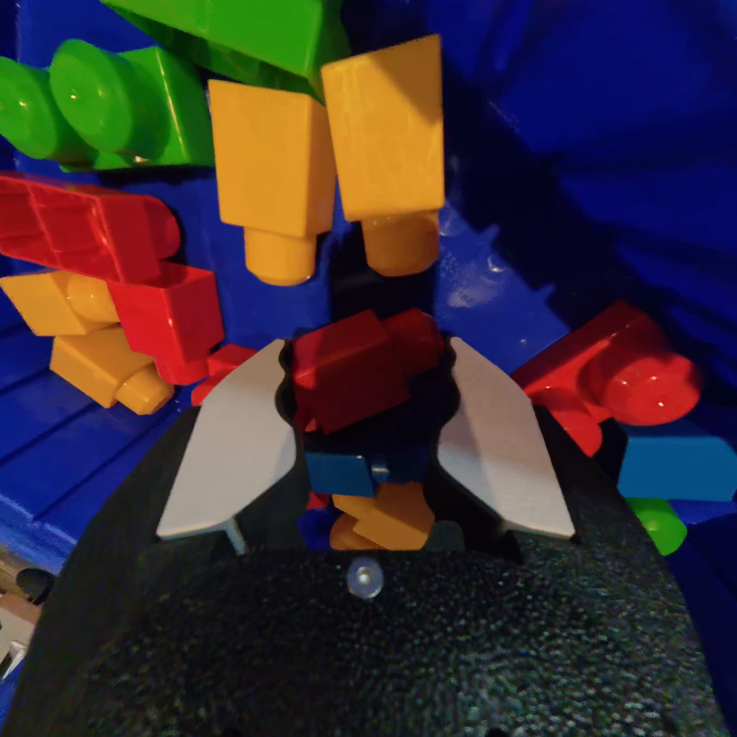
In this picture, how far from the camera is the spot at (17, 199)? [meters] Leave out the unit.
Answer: 0.131
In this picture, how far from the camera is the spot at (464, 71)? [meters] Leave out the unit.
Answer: 0.096
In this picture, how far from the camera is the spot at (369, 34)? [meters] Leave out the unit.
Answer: 0.100
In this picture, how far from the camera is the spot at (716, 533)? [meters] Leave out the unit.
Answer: 0.154
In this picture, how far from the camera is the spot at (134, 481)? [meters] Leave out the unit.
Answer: 0.068
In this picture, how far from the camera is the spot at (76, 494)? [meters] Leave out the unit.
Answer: 0.160
